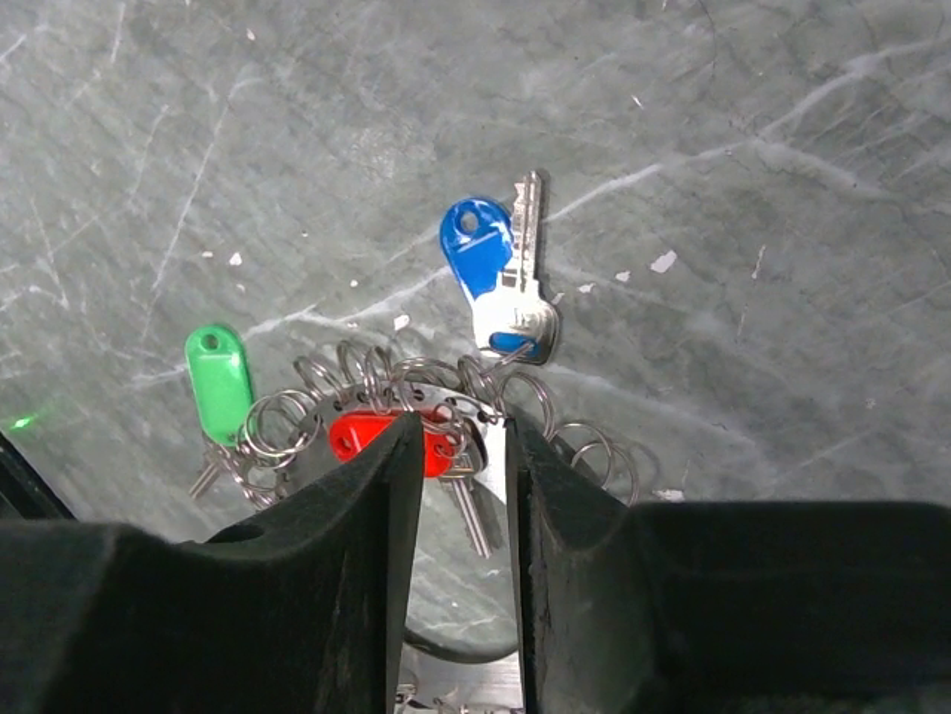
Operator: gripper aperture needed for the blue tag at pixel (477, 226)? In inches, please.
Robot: 0.8 in
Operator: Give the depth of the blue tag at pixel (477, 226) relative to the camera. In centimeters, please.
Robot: 16.5 cm
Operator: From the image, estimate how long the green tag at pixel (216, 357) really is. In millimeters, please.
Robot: 49 mm
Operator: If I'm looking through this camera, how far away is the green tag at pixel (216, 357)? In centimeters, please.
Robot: 22.0 cm
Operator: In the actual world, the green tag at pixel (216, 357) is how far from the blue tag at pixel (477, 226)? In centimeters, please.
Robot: 12.0 cm
